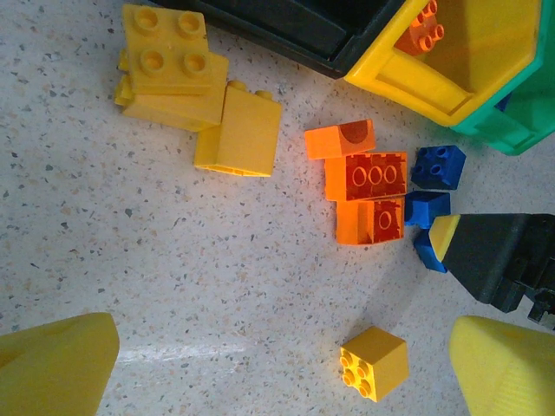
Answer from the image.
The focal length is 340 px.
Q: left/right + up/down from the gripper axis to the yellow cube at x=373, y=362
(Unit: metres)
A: Right by 0.064 m / down by 0.132 m.
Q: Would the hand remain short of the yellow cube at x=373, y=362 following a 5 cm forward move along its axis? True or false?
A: True.
